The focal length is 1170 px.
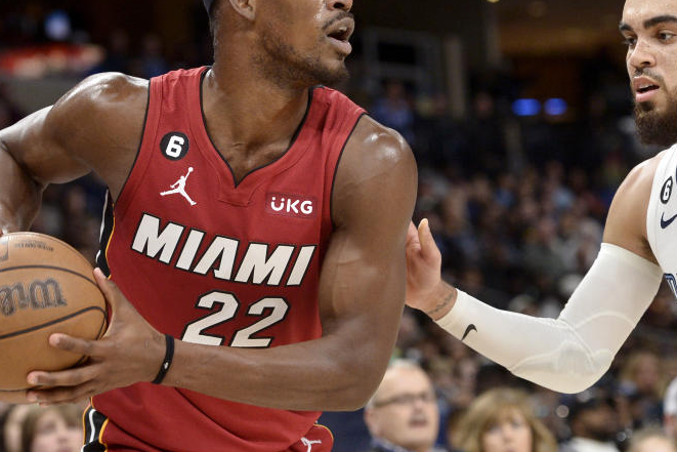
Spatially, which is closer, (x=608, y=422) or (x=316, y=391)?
(x=316, y=391)

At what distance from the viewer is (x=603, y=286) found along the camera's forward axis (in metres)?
3.61

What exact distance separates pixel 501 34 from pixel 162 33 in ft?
26.9

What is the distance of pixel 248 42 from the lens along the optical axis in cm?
320

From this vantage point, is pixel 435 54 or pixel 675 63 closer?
pixel 675 63

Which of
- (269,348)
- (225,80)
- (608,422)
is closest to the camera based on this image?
(269,348)

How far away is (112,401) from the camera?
316cm

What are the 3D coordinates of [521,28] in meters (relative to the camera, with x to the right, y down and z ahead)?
(4.29, -4.63, 27.17)

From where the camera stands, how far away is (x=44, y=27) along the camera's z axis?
2362 cm

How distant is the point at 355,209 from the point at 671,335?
39.2ft

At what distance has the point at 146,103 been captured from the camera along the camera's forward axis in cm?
317

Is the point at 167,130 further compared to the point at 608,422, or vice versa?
the point at 608,422

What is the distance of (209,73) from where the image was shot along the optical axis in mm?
3328

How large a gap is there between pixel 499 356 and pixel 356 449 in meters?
3.43

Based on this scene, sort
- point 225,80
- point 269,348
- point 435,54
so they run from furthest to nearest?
1. point 435,54
2. point 225,80
3. point 269,348

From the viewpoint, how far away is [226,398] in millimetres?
2653

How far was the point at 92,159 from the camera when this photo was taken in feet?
10.4

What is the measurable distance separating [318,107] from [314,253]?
1.47ft

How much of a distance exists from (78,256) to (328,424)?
14.4 ft

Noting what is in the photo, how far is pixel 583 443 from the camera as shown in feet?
25.4

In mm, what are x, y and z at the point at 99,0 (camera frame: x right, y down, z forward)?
(-4867, -4603, 24078)

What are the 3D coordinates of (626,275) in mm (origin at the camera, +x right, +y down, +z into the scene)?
(896, 153, 3611)

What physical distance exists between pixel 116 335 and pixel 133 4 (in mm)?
22501
